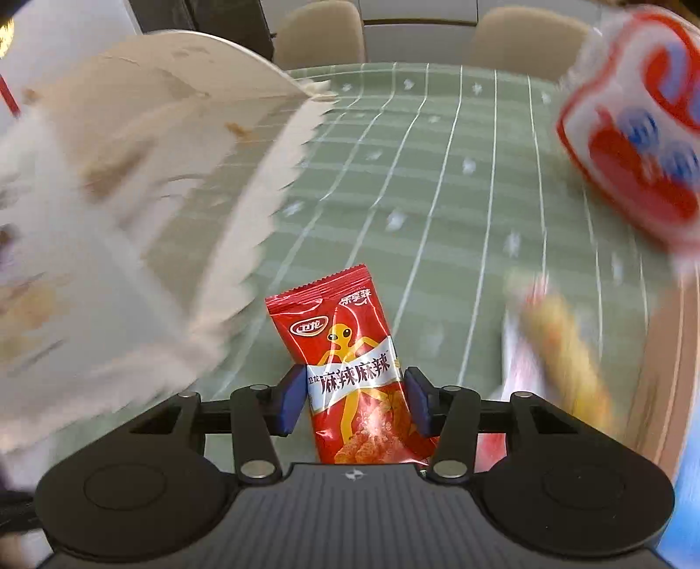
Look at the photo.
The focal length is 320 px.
more distant: the spot at (428, 306) or the red snack packet at (345, 367) - the spot at (428, 306)
more distant: the green checked tablecloth at (437, 184) or the spot at (333, 18) - the spot at (333, 18)
more distant: the yellow snack at (564, 358) or the spot at (347, 149) - the spot at (347, 149)
more distant: the spot at (104, 261) or the spot at (188, 345) - the spot at (188, 345)
distance from the red snack packet at (345, 367) to the yellow snack at (564, 358) - 13.0 centimeters
the green checked tablecloth at (437, 184) distance from the spot at (428, 306) - 13.3 centimeters
the spot at (498, 366) depth value - 19.1 centimeters
Distance (the spot at (188, 345), the spot at (623, 274)) - 36.1 centimeters
